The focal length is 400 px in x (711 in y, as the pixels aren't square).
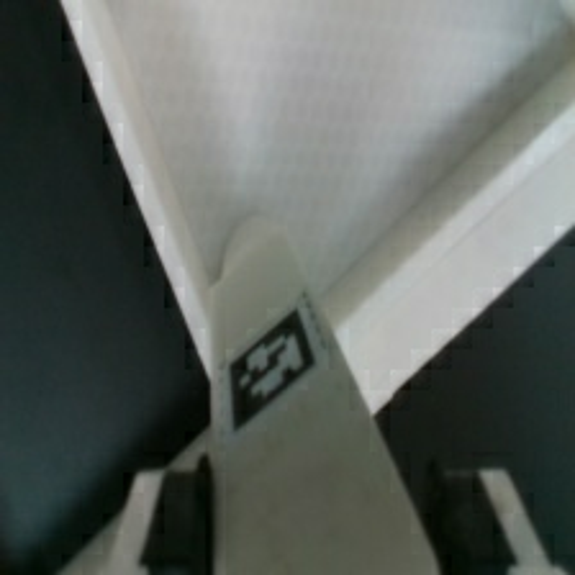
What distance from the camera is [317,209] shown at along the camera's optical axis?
17.9 centimetres

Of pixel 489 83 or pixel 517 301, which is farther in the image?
pixel 517 301

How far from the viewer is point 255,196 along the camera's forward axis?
0.574ft

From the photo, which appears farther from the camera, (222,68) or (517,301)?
(517,301)

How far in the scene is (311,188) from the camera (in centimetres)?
17.7

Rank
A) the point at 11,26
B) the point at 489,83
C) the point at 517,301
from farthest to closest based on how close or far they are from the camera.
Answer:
1. the point at 517,301
2. the point at 489,83
3. the point at 11,26

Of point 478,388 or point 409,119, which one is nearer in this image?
point 409,119

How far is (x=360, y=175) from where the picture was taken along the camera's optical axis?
0.18m

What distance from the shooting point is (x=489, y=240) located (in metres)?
0.16

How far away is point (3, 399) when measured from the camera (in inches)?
7.06

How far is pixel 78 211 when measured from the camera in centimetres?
16.9

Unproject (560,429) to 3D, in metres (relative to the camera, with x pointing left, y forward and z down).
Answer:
(-0.144, 0.217, 0.044)

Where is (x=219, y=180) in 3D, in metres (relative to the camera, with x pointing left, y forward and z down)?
(0.031, 0.173, -0.024)

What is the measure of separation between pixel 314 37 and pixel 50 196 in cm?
11.5

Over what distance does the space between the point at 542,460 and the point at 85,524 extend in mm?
234

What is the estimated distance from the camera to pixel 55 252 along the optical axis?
0.17 metres

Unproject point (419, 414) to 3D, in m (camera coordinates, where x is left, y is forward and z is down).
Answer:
(-0.064, 0.204, 0.037)

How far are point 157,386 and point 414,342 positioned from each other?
0.374ft

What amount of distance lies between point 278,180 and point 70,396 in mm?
108

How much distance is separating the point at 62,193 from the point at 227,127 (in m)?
0.07

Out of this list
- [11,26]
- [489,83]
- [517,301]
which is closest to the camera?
[11,26]

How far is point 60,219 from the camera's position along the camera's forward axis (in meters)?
0.17

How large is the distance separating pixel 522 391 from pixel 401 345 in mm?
88
